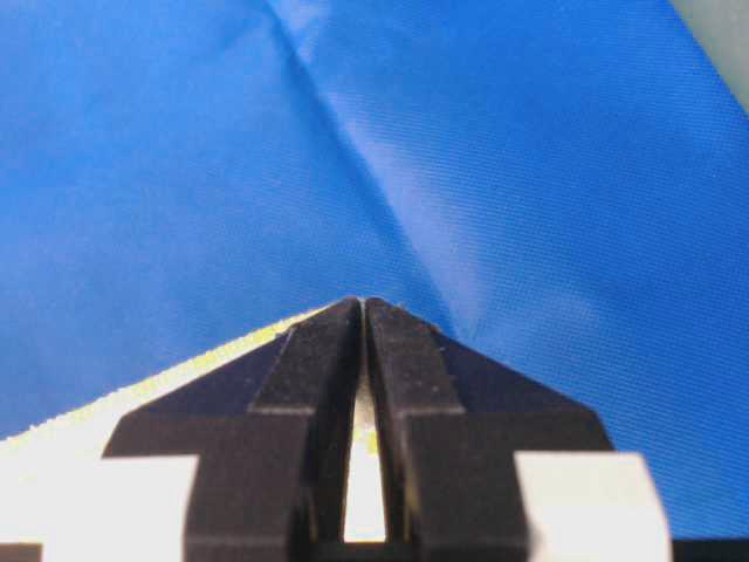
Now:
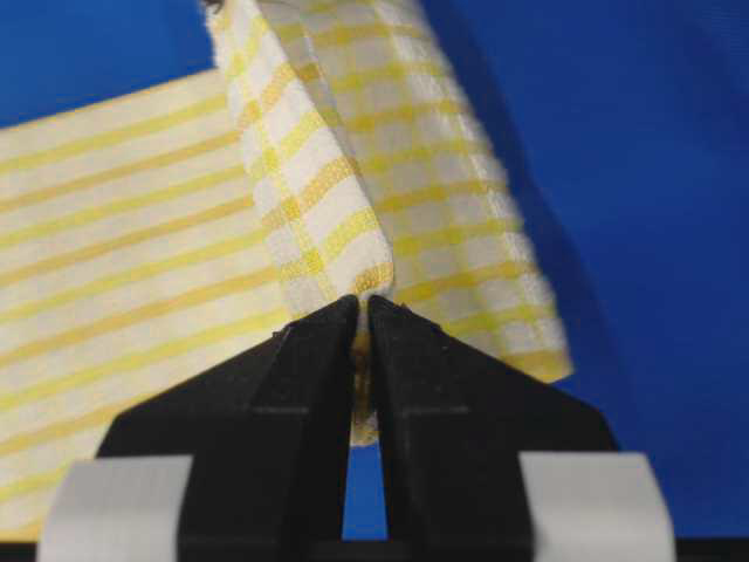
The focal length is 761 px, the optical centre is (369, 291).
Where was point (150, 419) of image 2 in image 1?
on the gripper
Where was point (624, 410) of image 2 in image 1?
out of view
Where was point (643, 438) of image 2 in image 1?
out of view
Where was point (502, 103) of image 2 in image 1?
hidden
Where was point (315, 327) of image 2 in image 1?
on the gripper
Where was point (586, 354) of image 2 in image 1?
out of view
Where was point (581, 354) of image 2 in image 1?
out of view
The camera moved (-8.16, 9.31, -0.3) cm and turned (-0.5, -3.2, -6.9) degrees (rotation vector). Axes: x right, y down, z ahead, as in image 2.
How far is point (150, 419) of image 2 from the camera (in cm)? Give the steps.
Match in image 1: it moves with the camera, so can't triangulate
Estimated depth ~ 8.6 cm
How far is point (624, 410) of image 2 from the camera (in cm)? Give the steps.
Match in image 1: out of view, so can't triangulate
Estimated depth ~ 22.8 cm
